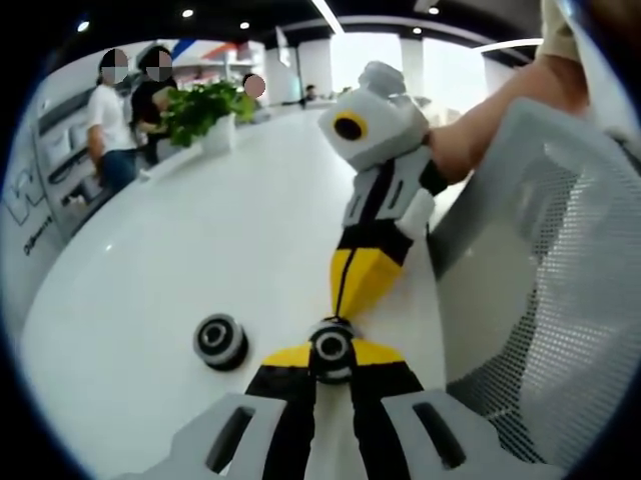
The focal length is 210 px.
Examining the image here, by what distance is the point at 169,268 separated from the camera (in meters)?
0.214

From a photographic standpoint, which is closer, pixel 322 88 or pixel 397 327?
pixel 397 327

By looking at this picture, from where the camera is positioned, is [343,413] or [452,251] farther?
[452,251]

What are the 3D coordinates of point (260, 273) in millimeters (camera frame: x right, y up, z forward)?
(-65, -26, 200)

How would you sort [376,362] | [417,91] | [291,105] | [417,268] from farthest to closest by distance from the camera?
[417,91]
[291,105]
[417,268]
[376,362]

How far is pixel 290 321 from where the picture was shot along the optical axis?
0.159 metres

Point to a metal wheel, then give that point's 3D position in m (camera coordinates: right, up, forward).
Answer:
[331,345], at (0.002, -0.062, 0.124)

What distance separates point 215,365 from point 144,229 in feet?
1.157

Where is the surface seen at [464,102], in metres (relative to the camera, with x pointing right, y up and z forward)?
(2.914, 3.081, 3.072)

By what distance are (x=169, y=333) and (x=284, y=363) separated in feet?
0.478

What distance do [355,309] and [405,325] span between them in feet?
0.165

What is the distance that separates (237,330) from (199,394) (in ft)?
0.212

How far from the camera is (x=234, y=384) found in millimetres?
118

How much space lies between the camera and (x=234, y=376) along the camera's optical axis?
123 mm

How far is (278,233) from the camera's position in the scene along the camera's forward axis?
9.68 inches

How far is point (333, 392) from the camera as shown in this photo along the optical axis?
0.115 m

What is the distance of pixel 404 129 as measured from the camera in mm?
127

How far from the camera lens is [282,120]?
110.1 cm
